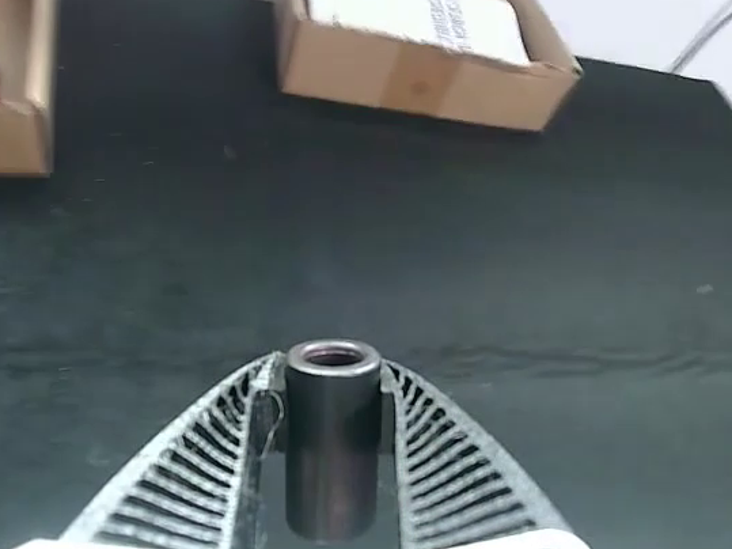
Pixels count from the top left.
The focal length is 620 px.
Q1. What distance separates pixel x=366, y=99 from the camera? Answer in a sentence.
A1. It's roughly 39.7 cm from the lens.

Q2. How far back from the lens is pixel x=514, y=432? Tell me briefly.
A2. Estimated at 28.5 cm.

Q3. Between pixel x=200, y=152 and pixel x=514, y=432, how far is it? Tell me briefly.
A3. Around 21.8 cm, point to point.

Q4. I want to know how far pixel x=260, y=248 is from pixel x=88, y=493. Answer in a sentence.
A4. I get 13.7 cm.

Q5. What's the camera depth reading for pixel x=88, y=493? Answer in a sentence.
A5. I'd say 21.6 cm.

Q6. Which of pixel x=378, y=432 and pixel x=727, y=525 is at the front, depth-wise? Answer in a sentence.
A6. Pixel x=378, y=432 is closer.

Q7. Is the camera more than 77 cm away from pixel x=200, y=152?
A7. No.

Q8. How far apart are pixel x=727, y=525 and pixel x=366, y=99 in real space, point to point? Answer in a sentence.
A8. My estimate is 30.1 cm.

